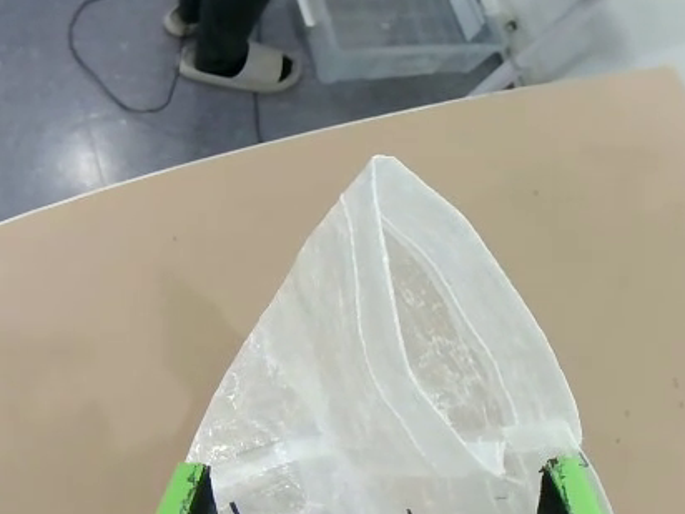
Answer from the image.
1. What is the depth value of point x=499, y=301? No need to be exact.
It's about 15 cm away.
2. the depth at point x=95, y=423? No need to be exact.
That's 34 cm.
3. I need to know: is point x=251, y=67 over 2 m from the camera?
no
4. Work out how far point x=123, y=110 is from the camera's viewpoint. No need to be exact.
Roughly 126 cm from the viewpoint.
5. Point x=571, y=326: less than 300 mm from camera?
no
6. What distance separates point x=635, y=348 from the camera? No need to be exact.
Estimated at 48 cm.
